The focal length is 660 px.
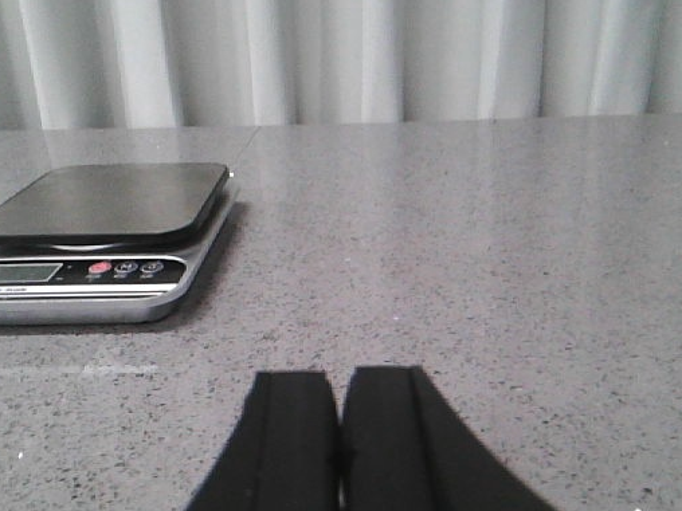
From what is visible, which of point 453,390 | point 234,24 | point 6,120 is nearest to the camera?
point 453,390

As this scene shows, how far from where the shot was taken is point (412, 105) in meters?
0.793

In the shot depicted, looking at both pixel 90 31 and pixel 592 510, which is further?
pixel 90 31

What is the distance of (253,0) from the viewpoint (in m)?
0.733

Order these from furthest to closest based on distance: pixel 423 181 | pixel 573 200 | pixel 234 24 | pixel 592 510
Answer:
pixel 234 24 > pixel 423 181 > pixel 573 200 > pixel 592 510

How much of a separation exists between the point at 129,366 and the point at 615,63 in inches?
25.99

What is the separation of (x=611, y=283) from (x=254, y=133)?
465 millimetres

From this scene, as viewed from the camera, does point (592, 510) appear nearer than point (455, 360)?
Yes

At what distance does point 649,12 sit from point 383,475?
30.92 inches

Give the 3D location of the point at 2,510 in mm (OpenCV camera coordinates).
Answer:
(-120, 90, 235)

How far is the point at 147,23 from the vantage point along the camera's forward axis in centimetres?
75.1

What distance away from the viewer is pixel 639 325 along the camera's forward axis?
1.118 feet

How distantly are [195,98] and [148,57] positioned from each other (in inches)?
2.81

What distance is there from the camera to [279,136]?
0.727 meters

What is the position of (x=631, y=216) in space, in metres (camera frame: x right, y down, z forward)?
(0.206, -0.028, 0.476)

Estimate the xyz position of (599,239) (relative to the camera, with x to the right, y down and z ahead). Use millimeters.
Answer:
(169, -11, 440)

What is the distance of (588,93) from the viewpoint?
78.0 cm

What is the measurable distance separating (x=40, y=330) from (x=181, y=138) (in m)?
0.415

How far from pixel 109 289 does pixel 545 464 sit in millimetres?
225

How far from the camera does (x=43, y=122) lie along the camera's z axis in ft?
2.648

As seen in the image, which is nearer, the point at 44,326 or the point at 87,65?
the point at 44,326

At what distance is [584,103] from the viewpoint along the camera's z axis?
785 millimetres

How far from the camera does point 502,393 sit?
290mm
